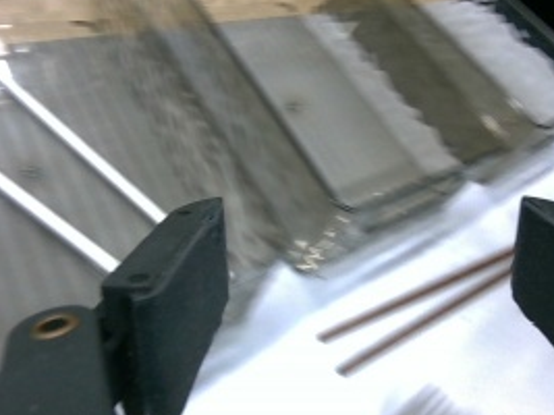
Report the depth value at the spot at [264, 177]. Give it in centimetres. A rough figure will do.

Approximately 27 cm.

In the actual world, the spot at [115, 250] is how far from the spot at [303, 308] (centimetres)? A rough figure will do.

Approximately 11 cm.

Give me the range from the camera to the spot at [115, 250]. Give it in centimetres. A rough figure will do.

Approximately 26 cm.

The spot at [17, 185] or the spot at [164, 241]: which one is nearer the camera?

The spot at [164, 241].

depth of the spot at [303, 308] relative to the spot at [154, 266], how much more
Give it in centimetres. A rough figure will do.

Approximately 19 cm.

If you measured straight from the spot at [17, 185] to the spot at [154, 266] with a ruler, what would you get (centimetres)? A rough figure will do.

Approximately 22 cm.

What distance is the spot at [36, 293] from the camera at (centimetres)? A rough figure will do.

Approximately 23 cm.

